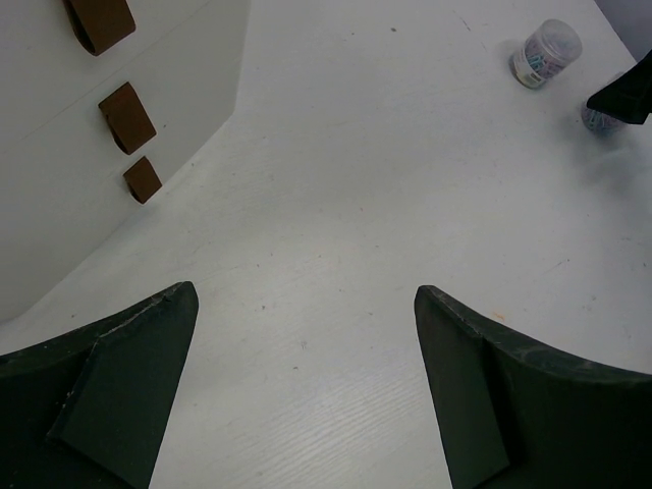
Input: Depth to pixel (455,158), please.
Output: Roughly 43.5 cm.
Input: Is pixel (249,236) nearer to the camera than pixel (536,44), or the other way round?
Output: Pixel (249,236).
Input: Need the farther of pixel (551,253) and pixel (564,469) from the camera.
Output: Pixel (551,253).
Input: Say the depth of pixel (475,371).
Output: Roughly 9.3 cm.
